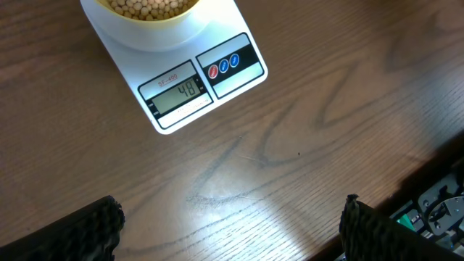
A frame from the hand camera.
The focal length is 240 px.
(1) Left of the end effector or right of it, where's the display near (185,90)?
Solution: left
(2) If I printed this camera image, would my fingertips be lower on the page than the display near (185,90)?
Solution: yes
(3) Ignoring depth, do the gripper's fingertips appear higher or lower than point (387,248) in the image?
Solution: higher
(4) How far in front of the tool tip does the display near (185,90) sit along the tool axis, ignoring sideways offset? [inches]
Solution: 7.6
